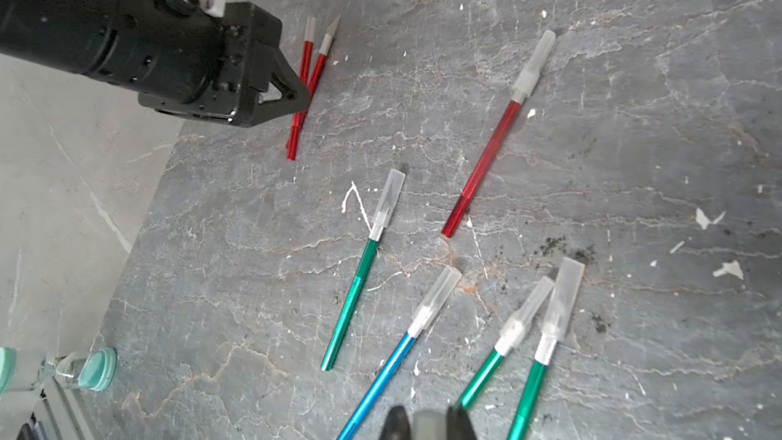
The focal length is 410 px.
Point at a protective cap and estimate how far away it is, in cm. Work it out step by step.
Location: (389, 196)
Edges: (374, 239), (398, 170)
Apparent size = sqrt((398 - 374)^2 + (239 - 170)^2) = 73 px
Real size ≈ 5.1 cm
Distance = focal length * real size / apparent size = 410 * 5.1 / 73 = 28.6 cm
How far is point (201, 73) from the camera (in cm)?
24.4
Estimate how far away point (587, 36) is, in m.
0.261
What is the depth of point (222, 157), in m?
0.467
